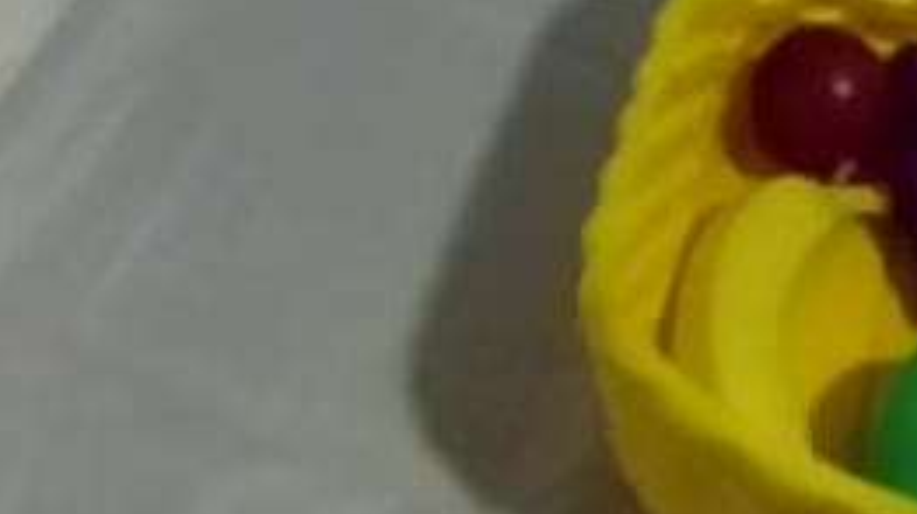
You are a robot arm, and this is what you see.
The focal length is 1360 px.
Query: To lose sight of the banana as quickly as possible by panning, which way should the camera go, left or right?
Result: left
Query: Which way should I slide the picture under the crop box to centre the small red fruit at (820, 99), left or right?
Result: left
